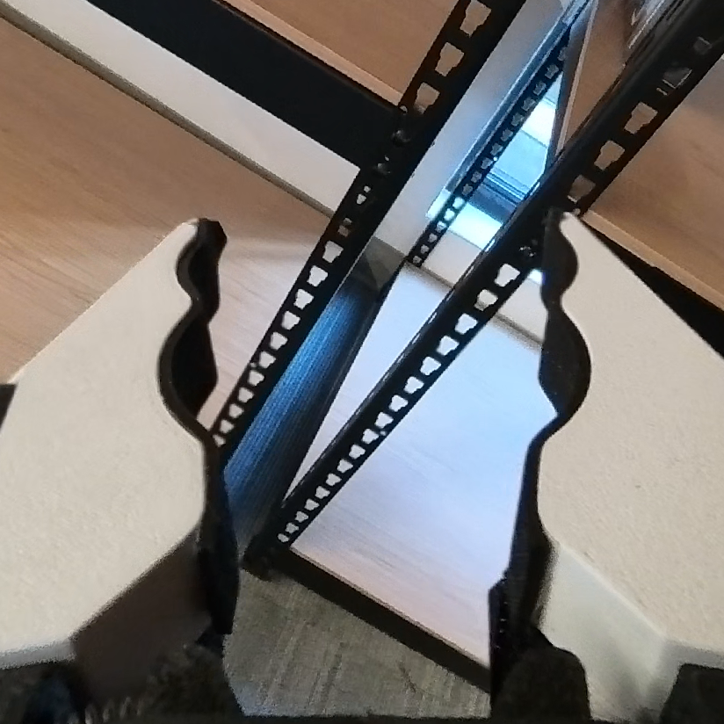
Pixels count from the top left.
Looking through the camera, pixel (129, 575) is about 7.2 cm away.
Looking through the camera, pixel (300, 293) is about 60.4 cm away.
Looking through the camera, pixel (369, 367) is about 110.7 cm away.
